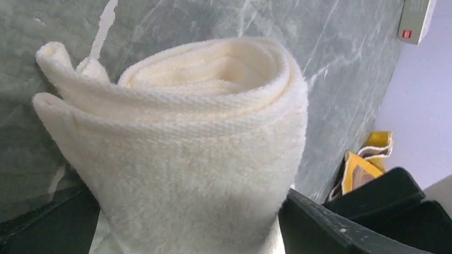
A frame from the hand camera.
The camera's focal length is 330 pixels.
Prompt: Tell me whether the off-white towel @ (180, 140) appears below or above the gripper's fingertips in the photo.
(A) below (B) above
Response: (B) above

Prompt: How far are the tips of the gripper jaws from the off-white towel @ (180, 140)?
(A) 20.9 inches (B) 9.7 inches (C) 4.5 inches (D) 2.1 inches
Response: (D) 2.1 inches

